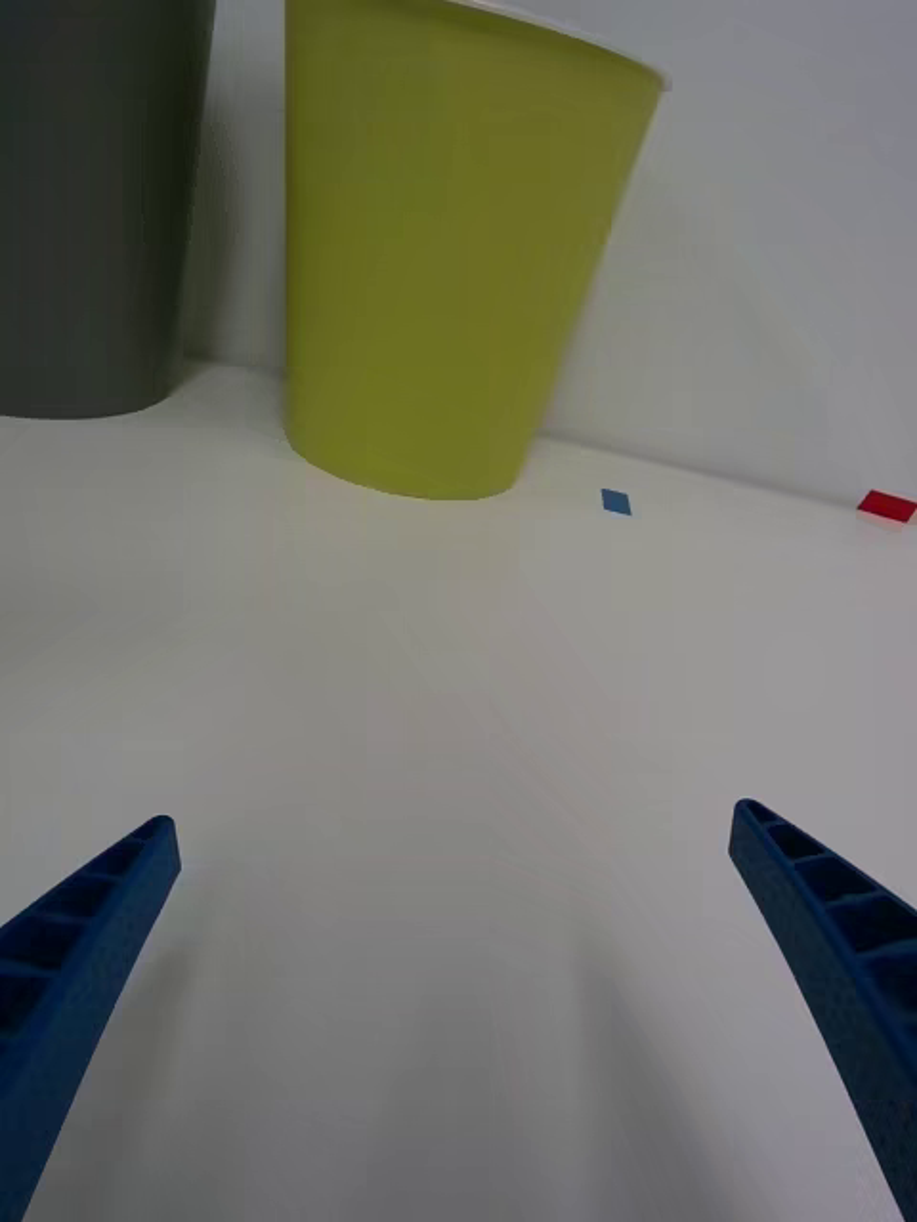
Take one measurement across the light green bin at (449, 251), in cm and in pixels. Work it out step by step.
Physical size ≈ 23.6 cm
Edges: (473, 10), (473, 499)
Apparent size = 499 − 10 = 489 px
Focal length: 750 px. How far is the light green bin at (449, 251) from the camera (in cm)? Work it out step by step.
Depth = focal length × physical size / apparent size = 750 × 23.6 / 489 = 36.2 cm
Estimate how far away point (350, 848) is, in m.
0.222
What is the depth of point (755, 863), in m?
0.138
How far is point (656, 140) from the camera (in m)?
0.488
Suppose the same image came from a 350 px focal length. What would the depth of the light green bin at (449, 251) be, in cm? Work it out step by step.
Depth = focal length × physical size / apparent size = 350 × 23.6 / 489 = 16.9 cm
